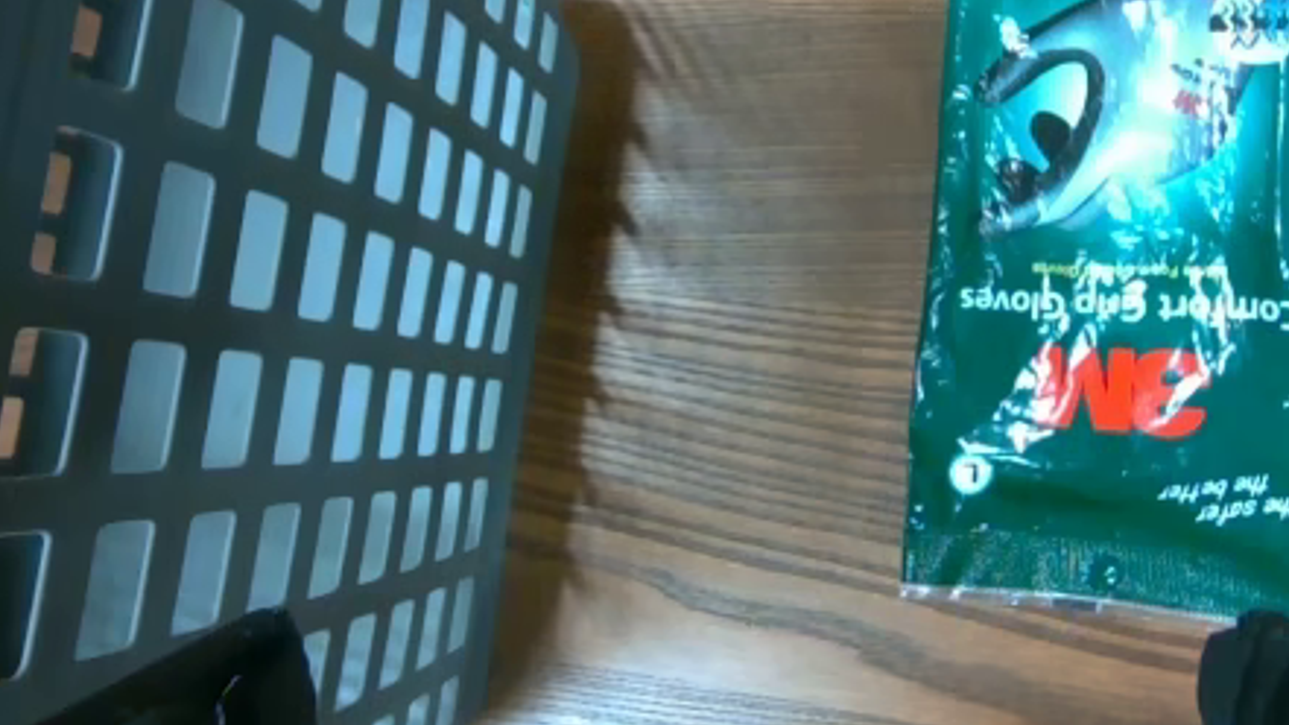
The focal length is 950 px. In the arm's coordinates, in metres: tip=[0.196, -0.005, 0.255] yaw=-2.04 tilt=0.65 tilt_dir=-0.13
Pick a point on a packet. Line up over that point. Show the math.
Packet: at (1123, 372)
Going straight down, the gripper lands at: (943, 523)
Error right in the image: about 0.063 m
Error up in the image: about 0.052 m
Image right, in the arm's axes = (cos(yaw), sin(yaw)) = (cos(-2.04), sin(-2.04)) = (-0.452, -0.892)
Image up, in the arm's axes = (-sin(yaw), cos(yaw)) = (0.892, -0.452)
Move = error right * image right + error up * image up = 0.063 * (-0.452, -0.892) + 0.052 * (0.892, -0.452) = (0.018, -0.080) m
New position = tip + move = (0.196, -0.005) + (0.018, -0.080) = (0.214, -0.085) m
Length of the move = sqrt(0.018^2 + (-0.080)^2) = 0.082 m
Lined up before the move (within 0.02 m)? 0.082 >= 0.02, so no
